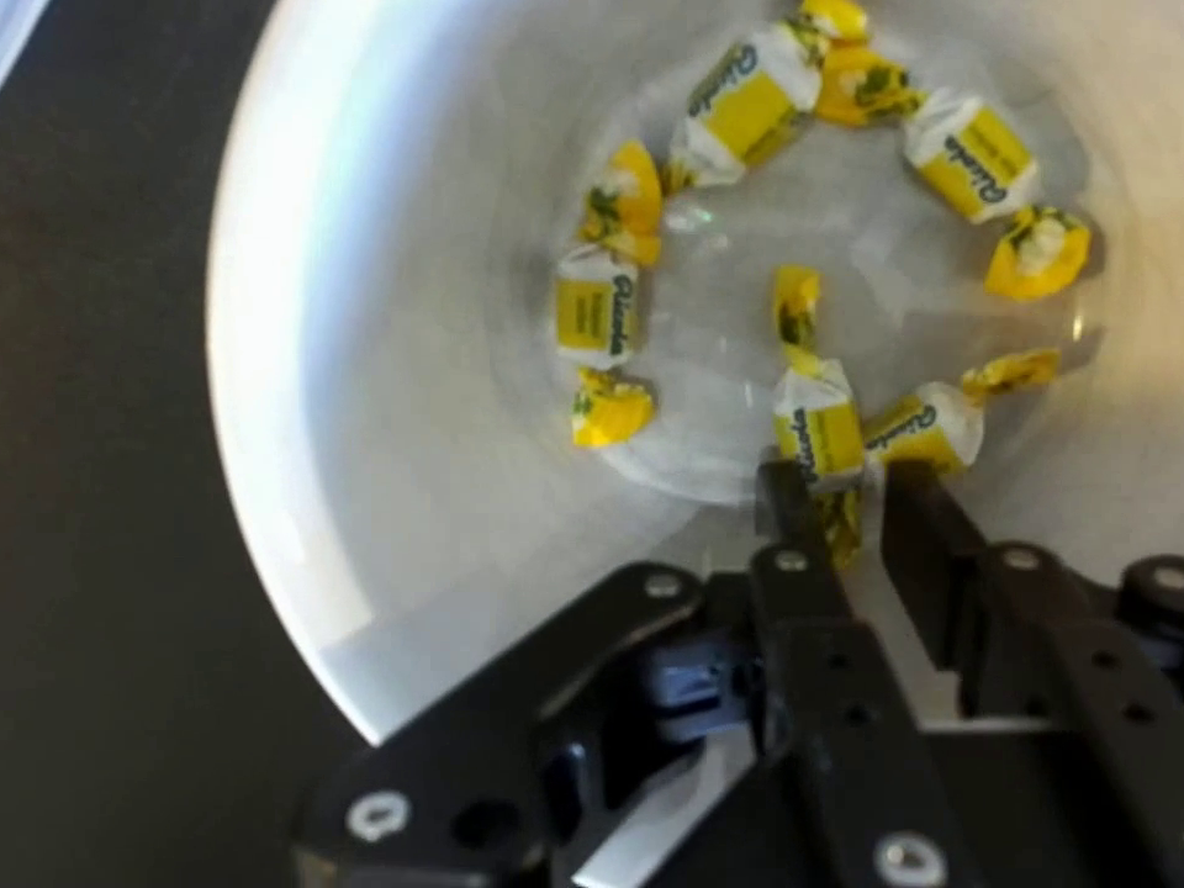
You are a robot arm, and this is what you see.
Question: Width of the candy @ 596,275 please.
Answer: 1.4 centimeters

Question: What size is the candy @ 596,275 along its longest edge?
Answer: 2.1 centimeters

